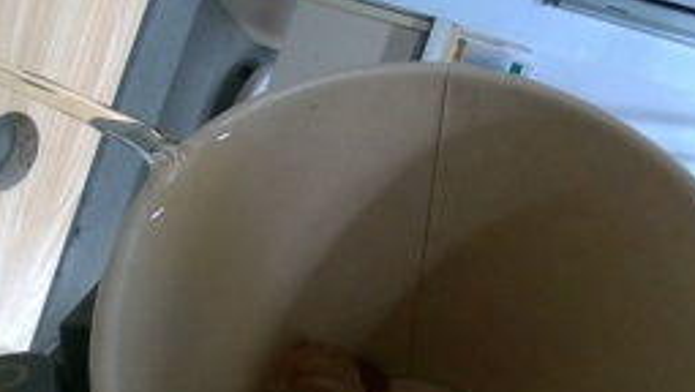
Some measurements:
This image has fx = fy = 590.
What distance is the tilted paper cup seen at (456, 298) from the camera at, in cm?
about 12.8 cm
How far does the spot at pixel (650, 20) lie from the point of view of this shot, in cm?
about 137.0 cm
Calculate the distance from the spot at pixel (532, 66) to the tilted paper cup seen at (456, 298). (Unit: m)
about 1.518 m
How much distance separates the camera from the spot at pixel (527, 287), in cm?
about 11.1 cm
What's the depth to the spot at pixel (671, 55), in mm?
about 1365 mm
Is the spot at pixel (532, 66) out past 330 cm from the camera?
no
